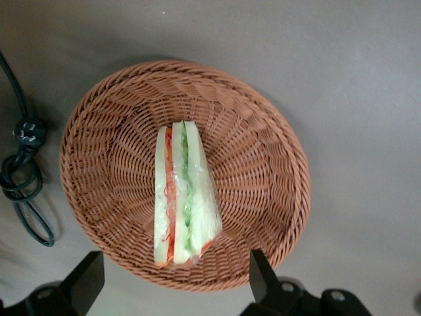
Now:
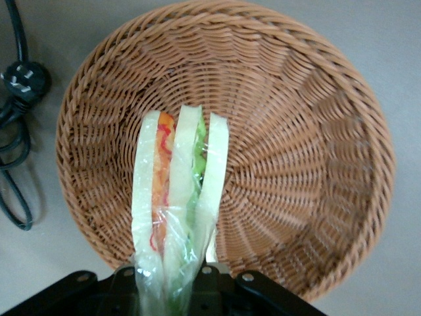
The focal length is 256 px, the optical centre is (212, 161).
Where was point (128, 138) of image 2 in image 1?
[115, 163]
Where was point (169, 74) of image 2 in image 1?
[136, 111]
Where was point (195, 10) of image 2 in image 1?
[141, 70]
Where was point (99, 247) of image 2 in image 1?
[107, 251]
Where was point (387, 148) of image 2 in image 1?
[296, 147]
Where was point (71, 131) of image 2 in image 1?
[70, 167]
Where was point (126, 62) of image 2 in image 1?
[101, 110]
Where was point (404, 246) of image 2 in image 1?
[345, 215]
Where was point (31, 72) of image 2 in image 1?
[33, 124]
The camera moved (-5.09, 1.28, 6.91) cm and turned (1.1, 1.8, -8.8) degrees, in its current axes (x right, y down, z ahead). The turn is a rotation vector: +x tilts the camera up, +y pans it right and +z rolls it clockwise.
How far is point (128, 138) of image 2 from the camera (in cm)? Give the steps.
In image 1: (115, 163)
Lens distortion: small
Without the rotation = (115, 163) rotated by (-1.1, -1.8, 8.8) degrees = (106, 152)
Disparity in x = 106 - 128 = -22 px
Pixels from centre = 106 - 212 = -106 px
Depth = (focal length * move right - pixels from centre * move ahead) / disparity = (256 * (-5.09) - (-106) * 6.91) / (-22) = (-1303.04 - (-732.46)) / (-22) = -570.58 / (-22) = 25.9 cm
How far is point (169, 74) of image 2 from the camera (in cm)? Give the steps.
In image 1: (136, 111)
Lens distortion: small
Without the rotation = (136, 111) rotated by (-1.1, -1.8, 8.8) degrees = (136, 104)
Disparity in x = 136 - 169 = -33 px
Pixels from centre = 136 - 212 = -76 px
Depth = (focal length * move right - pixels from centre * move ahead) / disparity = (256 * (-5.09) - (-76) * 6.91) / (-33) = (-1303.04 - (-525.16)) / (-33) = -777.88 / (-33) = 23.6 cm
